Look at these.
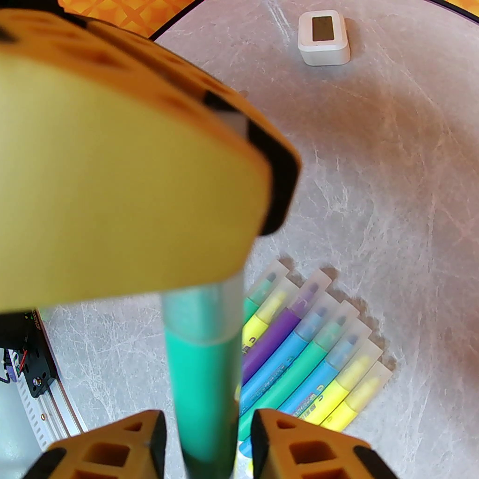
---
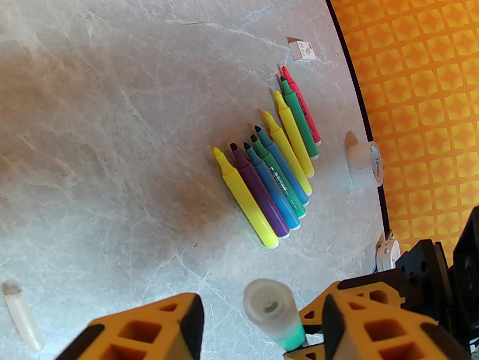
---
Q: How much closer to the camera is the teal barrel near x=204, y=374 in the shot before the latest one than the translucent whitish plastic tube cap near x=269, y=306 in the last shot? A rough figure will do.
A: 3 centimeters.
